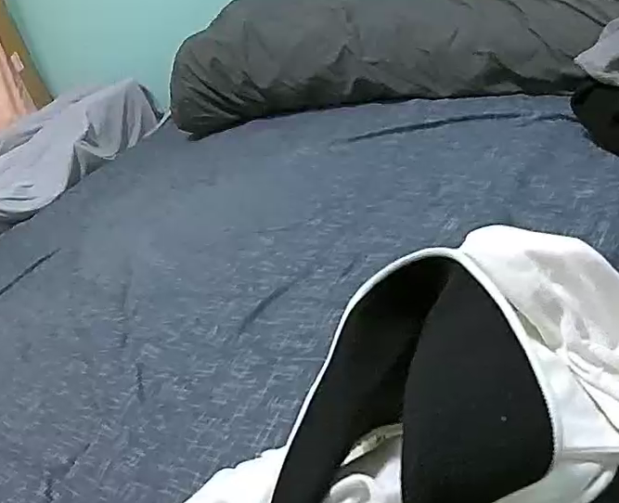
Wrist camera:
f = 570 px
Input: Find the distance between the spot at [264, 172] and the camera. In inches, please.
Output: 31.6 in
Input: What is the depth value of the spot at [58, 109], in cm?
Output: 155.0 cm
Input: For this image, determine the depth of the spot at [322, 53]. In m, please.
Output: 0.952 m
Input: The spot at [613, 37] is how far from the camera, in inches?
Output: 23.8 in
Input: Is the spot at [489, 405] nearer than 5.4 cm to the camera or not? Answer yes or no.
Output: no
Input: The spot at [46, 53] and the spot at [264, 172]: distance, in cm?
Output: 149.3 cm
